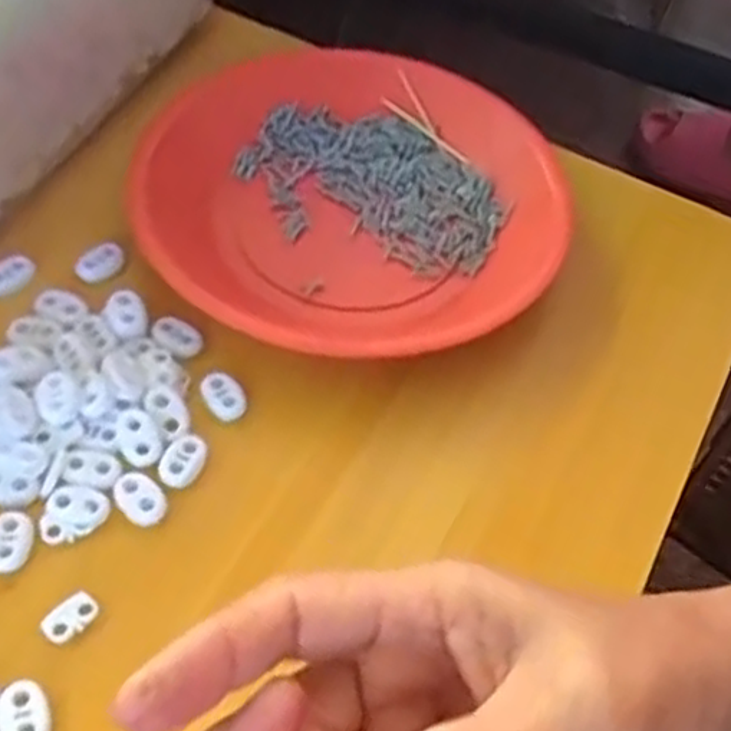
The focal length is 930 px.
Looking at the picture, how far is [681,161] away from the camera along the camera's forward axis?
130.5 centimetres

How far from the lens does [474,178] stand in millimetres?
455

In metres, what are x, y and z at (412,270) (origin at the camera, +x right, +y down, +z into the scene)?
(0.022, -0.043, 0.430)

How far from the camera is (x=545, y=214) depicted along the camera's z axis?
431 millimetres

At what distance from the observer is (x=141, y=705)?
197 millimetres

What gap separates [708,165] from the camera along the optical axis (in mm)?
1269

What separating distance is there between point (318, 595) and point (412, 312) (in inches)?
8.06

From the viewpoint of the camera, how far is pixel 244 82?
475 millimetres

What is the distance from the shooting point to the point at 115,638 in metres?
0.318

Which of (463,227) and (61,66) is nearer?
(61,66)

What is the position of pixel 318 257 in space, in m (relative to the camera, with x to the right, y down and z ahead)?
(-0.022, -0.049, 0.430)

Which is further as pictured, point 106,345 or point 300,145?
point 300,145

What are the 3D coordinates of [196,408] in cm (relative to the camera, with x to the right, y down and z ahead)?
(-6.8, 1.7, 37.3)

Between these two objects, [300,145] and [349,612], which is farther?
[300,145]

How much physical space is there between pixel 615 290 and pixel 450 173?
0.100 m

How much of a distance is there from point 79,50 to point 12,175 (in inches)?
2.41

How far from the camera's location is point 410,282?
42.5cm

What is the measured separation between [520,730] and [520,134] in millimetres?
328

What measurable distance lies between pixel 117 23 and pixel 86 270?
116 mm

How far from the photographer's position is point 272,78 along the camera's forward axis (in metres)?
0.485

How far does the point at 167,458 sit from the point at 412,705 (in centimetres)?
15.9

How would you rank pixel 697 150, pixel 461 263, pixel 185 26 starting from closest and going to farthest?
pixel 461 263 < pixel 185 26 < pixel 697 150

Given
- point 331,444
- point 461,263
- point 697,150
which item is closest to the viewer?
point 331,444
